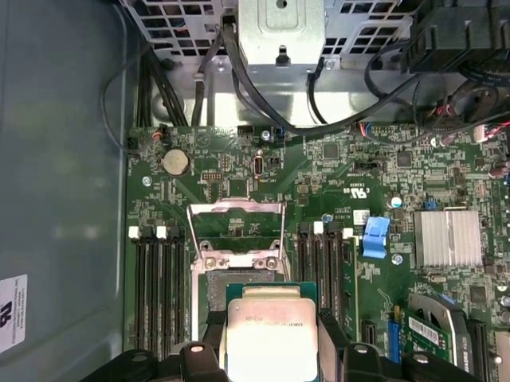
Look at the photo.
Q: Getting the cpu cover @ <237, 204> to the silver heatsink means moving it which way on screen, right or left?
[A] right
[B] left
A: [A] right
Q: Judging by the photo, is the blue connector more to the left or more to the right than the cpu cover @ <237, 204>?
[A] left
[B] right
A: [B] right
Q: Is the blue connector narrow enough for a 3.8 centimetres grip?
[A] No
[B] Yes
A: [B] Yes
